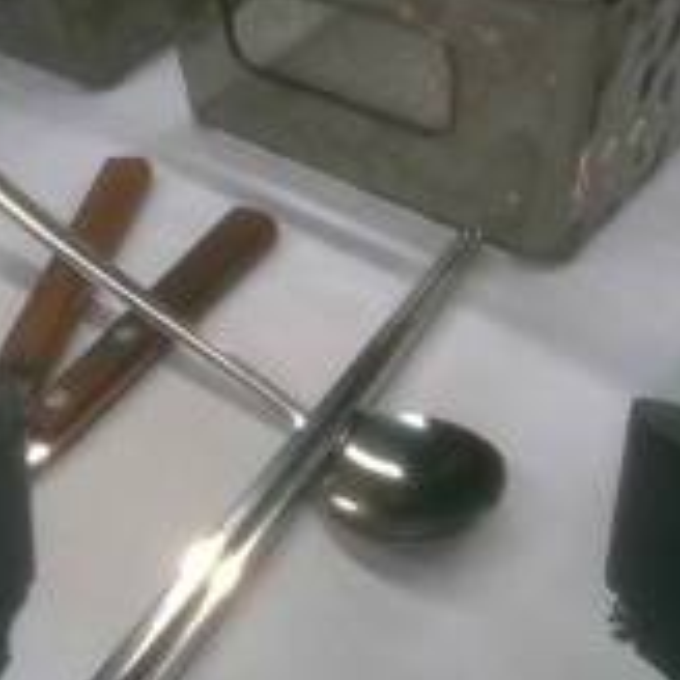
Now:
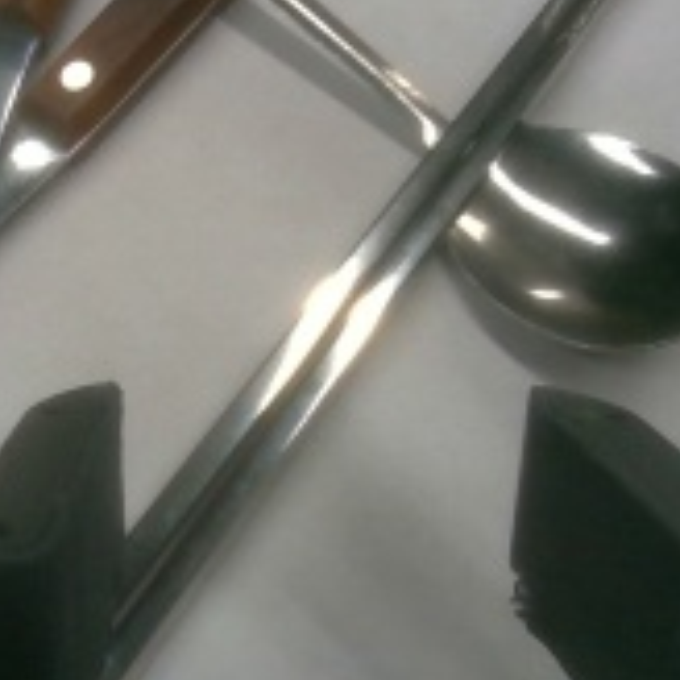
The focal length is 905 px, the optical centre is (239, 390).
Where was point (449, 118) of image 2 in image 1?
[310, 410]
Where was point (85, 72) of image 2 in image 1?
[63, 397]
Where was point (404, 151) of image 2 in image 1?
[280, 434]
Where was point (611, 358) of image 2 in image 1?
[432, 562]
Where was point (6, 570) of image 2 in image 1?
on the gripper
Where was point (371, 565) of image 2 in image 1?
out of view
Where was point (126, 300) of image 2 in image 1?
[84, 546]
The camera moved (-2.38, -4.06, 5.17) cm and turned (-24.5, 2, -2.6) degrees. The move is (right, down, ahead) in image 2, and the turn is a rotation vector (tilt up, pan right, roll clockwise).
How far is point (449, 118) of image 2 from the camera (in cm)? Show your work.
In image 1: (310, 410)
Lens distortion: small
With the camera's turn undone = (310, 410) rotated by (24.5, -2, 2.6) degrees = (291, 5)
Disparity in x = 291 − 449 = -158 px
Pixels from centre = 291 − 239 = 52 px
Depth = (focal length × move right − pixels from centre × move ahead) / disparity = (905 × (-2.38) − 52 × 5.17) / (-158) = (-2153.9 − 268.84) / (-158) = -2422.74 / (-158) = 15.3 cm
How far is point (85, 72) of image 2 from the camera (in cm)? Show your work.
In image 1: (63, 397)
Lens distortion: small
With the camera's turn undone = (63, 397) rotated by (24.5, -2, 2.6) degrees = (20, -26)
Disparity in y = -26 − 72 = -98 px
Pixels from centre = -26 − 390 = -416 px
Depth = (focal length × move down − pixels from centre × move ahead) / disparity = (905 × (-4.06) − (-416) × 5.17) / (-98) = (-3674.3 − (-2150.72)) / (-98) = -1523.58 / (-98) = 15.5 cm
